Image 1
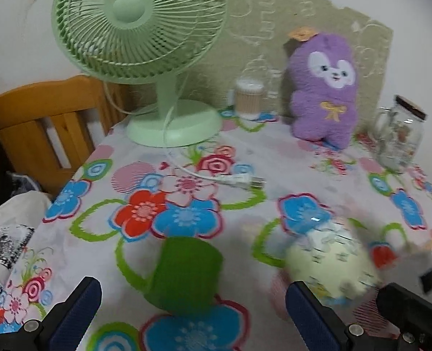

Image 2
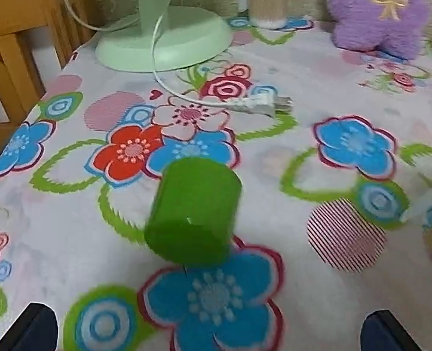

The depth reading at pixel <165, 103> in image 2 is thirty-five centimetres.
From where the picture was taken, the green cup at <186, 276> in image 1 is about thirteen centimetres away.
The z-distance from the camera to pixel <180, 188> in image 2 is twenty centimetres.
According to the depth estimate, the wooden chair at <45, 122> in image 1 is forty-nine centimetres from the camera.
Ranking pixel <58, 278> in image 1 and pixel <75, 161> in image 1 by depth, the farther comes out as pixel <75, 161> in image 1.
